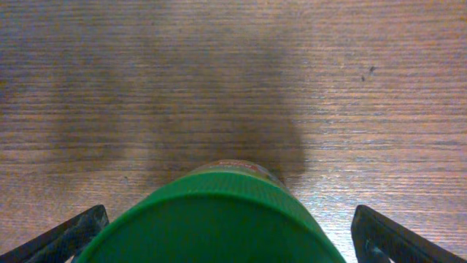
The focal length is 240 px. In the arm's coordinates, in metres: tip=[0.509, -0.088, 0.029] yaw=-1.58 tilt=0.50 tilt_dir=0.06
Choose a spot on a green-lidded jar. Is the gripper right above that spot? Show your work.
Green-lidded jar: pixel (224, 215)
Going straight down, the gripper lands at: (233, 198)
Error right in the image ~ 0.001 m
Error up in the image ~ 0.014 m, after correcting for the viewing angle (in raw pixels, the point is below the landing spot)
Image right, in the arm's axes = (cos(yaw), sin(yaw)) = (cos(-1.58), sin(-1.58)) = (-0.009, -1.000)
Image up, in the arm's axes = (-sin(yaw), cos(yaw)) = (1.000, -0.009)
Move = error right * image right + error up * image up = 0.001 * (-0.009, -1.000) + 0.014 * (1.000, -0.009) = (0.014, -0.001) m
Target = tip + move = (0.509, -0.088) + (0.014, -0.001) = (0.523, -0.089) m
Length of the move = sqrt(0.014**2 + (-0.001)**2) = 0.014 m
Lined up (within 0.02 m)? 0.014 < 0.02, so yes
